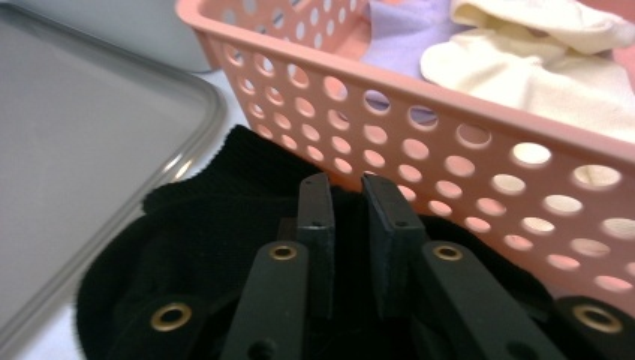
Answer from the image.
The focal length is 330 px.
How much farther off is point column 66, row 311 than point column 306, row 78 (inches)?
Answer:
Roughly 1.3 inches
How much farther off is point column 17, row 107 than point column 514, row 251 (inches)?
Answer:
Roughly 4.2 inches
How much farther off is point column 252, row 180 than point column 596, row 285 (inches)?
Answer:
Roughly 1.9 inches
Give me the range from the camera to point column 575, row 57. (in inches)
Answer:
Roughly 6.4 inches
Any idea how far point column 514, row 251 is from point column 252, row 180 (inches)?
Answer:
Roughly 4.6 inches
